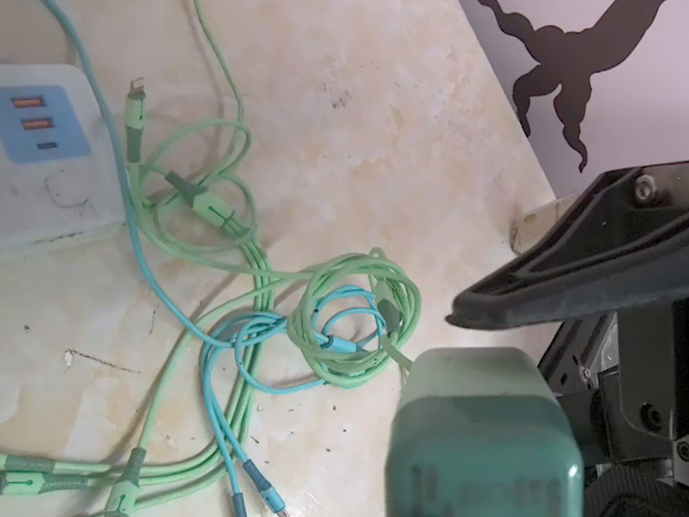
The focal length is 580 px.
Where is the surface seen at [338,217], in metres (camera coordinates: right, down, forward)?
(0.000, -0.028, 0.452)

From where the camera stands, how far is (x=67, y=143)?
31.6cm

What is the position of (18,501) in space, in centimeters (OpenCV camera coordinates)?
(-13.7, 10.0, 28.6)

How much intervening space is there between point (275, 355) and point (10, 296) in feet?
0.453

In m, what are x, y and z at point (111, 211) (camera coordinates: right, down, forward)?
(-0.109, -0.020, 0.318)

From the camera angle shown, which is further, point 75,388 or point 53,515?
point 75,388

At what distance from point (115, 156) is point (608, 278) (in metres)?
0.284

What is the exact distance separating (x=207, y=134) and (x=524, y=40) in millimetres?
493

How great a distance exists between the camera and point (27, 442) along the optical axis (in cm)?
29.5

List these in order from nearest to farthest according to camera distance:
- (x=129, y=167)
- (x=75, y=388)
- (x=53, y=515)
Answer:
(x=53, y=515)
(x=75, y=388)
(x=129, y=167)

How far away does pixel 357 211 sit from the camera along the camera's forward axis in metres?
0.467

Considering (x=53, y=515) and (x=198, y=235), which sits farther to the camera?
(x=198, y=235)

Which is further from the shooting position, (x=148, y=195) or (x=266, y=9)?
(x=266, y=9)

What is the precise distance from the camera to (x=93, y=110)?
0.329m

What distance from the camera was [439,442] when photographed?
0.066m

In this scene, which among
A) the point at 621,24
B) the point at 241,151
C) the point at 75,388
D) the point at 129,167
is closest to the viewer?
the point at 75,388

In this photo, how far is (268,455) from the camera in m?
0.361

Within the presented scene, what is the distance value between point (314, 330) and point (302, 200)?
9.3 centimetres

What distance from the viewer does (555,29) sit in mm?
701

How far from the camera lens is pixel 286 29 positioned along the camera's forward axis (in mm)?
478

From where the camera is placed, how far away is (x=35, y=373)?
306 mm

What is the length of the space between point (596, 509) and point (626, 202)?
0.075 m

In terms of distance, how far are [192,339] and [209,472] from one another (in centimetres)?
7.0
